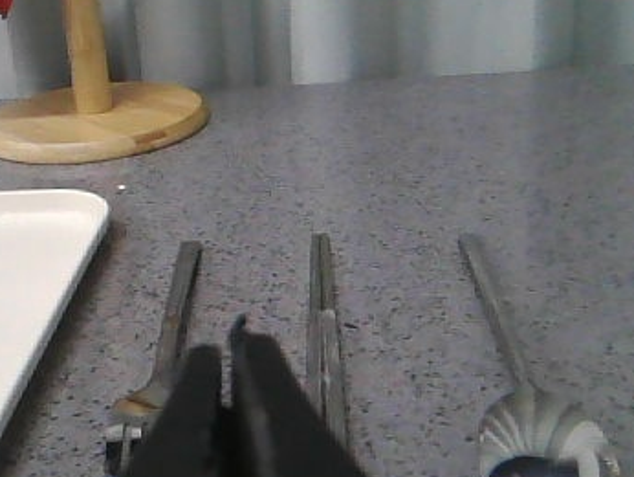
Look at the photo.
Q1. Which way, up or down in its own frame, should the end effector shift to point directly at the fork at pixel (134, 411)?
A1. Down

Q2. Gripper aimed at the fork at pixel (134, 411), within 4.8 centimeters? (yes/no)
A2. No

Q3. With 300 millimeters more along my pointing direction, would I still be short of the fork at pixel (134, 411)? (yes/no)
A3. No

